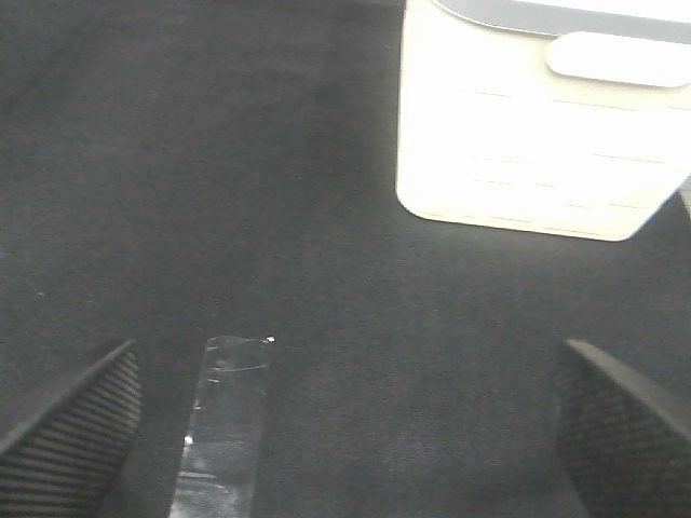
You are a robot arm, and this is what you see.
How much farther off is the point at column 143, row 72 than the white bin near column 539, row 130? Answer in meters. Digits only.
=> 0.183
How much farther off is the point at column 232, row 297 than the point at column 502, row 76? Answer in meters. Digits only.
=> 0.061
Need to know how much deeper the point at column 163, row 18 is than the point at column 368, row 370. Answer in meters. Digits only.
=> 0.237
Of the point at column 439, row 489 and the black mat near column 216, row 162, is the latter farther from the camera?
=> Yes
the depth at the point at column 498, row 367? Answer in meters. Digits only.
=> 0.383
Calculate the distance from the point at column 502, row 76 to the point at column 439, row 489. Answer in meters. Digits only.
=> 0.256
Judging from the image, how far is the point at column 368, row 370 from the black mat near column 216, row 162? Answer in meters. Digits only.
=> 0.233
